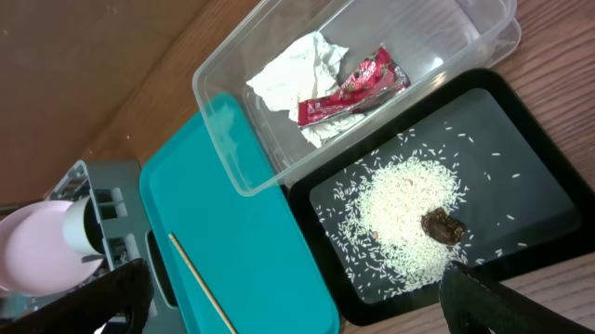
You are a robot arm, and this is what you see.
What three-part shift, in the hand's frame, reaches the crinkled red wrapper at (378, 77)? Right 9.6 centimetres, up 1.9 centimetres and forward 29.1 centimetres.
